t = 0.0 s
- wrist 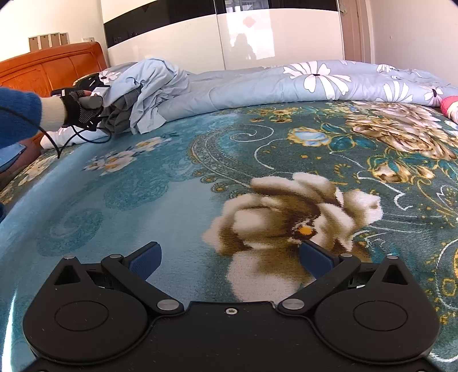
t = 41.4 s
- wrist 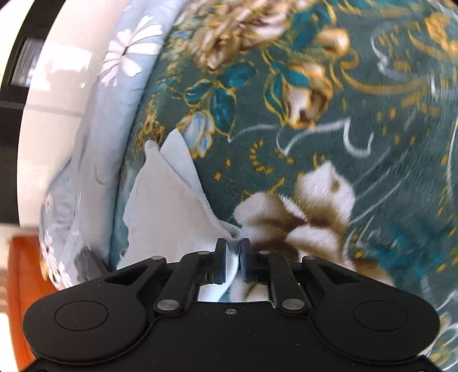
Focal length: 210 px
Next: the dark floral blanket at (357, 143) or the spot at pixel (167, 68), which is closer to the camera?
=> dark floral blanket at (357, 143)
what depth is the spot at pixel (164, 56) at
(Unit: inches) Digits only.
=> 14.1
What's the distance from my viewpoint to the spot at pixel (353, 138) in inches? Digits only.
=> 5.1
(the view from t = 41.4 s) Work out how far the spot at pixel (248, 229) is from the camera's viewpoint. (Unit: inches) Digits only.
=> 7.5
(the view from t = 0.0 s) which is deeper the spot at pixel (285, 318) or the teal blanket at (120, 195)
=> teal blanket at (120, 195)
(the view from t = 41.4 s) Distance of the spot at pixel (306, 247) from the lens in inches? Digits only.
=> 6.0
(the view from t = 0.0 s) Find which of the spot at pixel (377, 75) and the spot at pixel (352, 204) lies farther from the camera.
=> spot at pixel (377, 75)
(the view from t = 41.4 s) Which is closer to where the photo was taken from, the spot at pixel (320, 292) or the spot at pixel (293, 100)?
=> spot at pixel (320, 292)
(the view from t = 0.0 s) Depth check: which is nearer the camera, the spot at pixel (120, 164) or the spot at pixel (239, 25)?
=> spot at pixel (120, 164)
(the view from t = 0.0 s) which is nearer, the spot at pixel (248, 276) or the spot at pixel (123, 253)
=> spot at pixel (248, 276)
